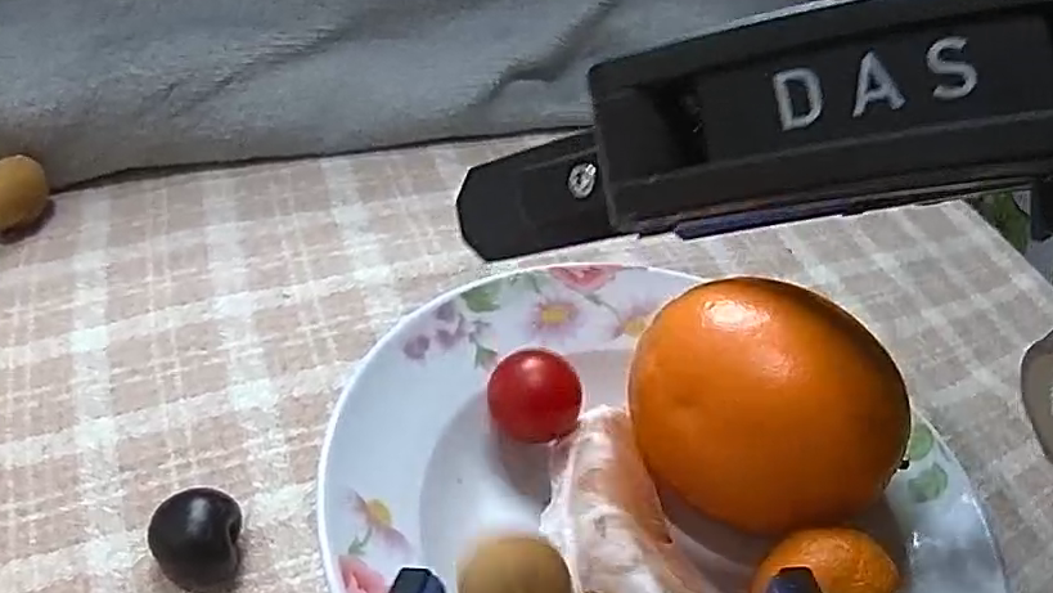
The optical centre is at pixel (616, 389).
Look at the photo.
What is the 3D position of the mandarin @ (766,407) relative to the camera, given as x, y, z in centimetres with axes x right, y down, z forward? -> (3.7, 0.5, 18.2)
